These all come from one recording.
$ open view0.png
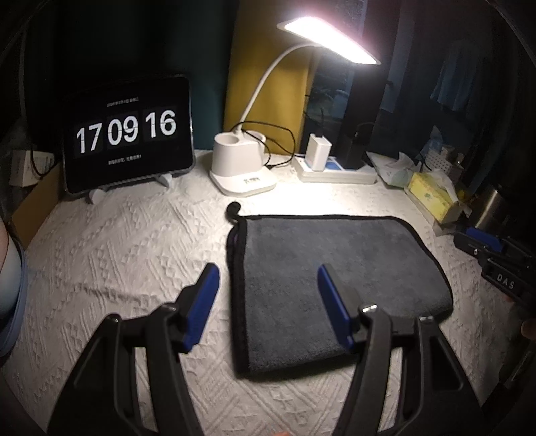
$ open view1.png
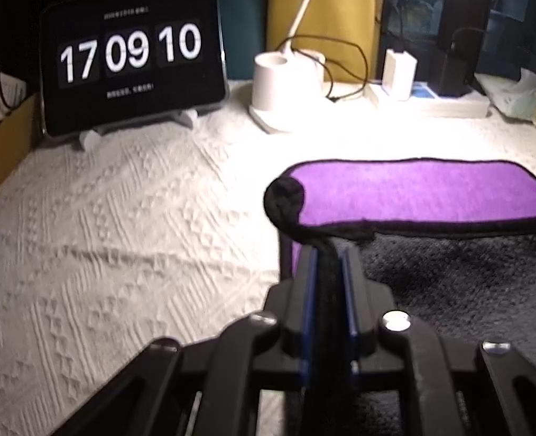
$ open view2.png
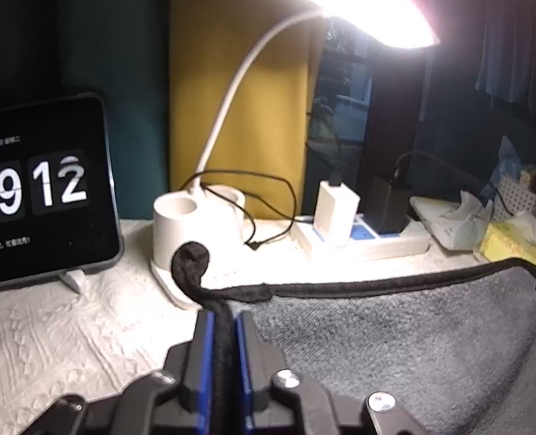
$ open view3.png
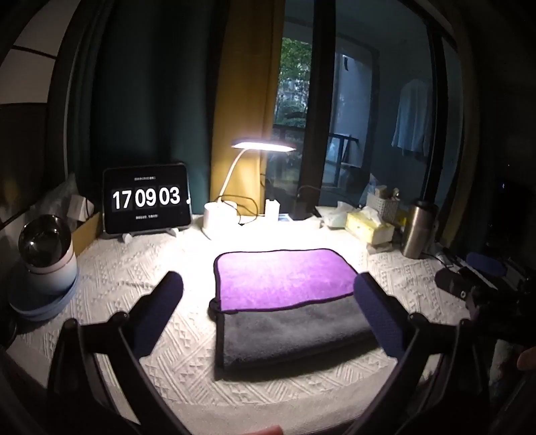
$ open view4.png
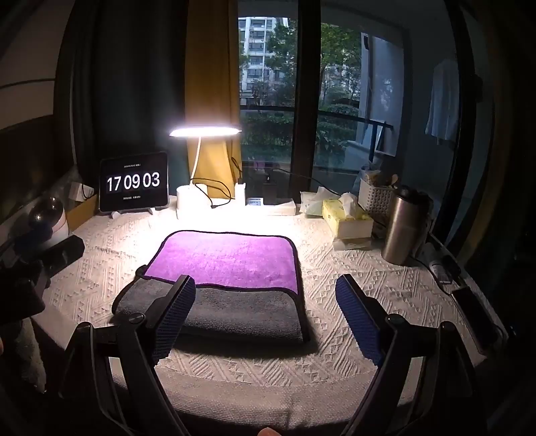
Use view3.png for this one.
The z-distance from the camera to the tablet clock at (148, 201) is 48.0 cm.
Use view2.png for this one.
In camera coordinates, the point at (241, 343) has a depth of 9.1 cm.
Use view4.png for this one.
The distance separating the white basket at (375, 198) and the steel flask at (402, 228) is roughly 19.0 cm.
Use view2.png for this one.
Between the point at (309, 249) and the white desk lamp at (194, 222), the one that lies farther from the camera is the point at (309, 249).
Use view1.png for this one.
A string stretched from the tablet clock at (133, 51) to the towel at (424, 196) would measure 37.5 cm.
